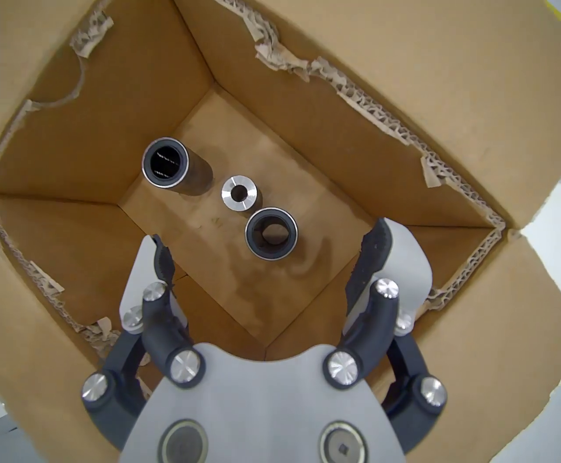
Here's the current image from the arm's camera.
Query: In the real world, how wide is the black-rimmed bearing at pixel (268, 248)?
A) 10.2 cm
B) 5.0 cm
Result: B) 5.0 cm
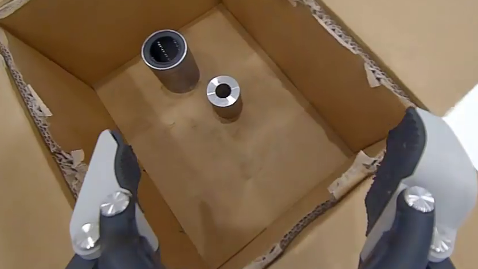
Query: In the real world, how wide is the hollow grey metal cylinder at pixel (181, 73)?
A) 8.3 cm
B) 4.7 cm
C) 2.6 cm
D) 14.8 cm
Result: B) 4.7 cm
